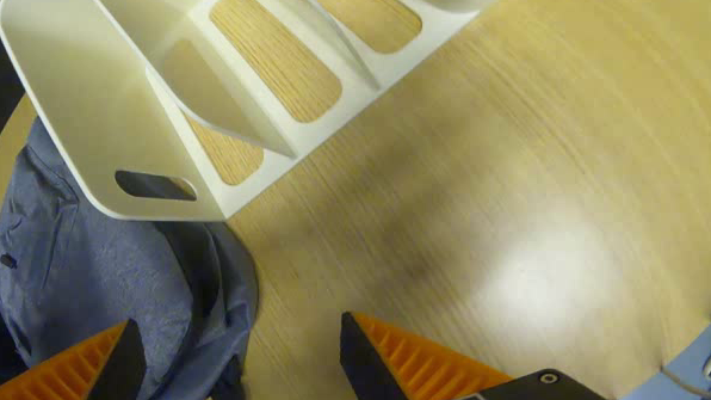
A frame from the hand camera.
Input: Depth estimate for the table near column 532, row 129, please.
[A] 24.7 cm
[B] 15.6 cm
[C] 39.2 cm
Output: [A] 24.7 cm
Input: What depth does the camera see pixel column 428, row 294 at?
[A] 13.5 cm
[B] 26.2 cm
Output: [B] 26.2 cm
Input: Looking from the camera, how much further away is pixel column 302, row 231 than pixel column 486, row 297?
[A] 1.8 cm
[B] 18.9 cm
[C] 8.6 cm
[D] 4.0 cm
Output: [D] 4.0 cm
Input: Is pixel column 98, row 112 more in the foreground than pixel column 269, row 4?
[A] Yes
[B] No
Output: [A] Yes
